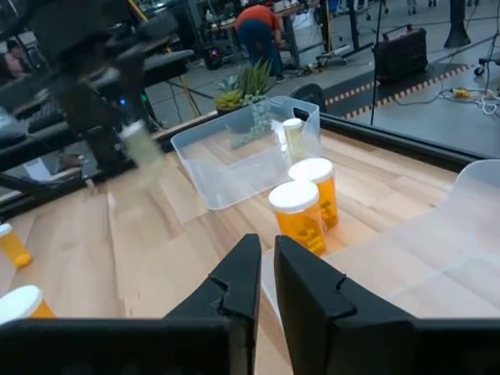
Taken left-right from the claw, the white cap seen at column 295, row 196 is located 1.6 inches to the right.
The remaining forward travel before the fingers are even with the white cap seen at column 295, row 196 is 7.3 inches.
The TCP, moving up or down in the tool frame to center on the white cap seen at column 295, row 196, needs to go 2.2 inches down.
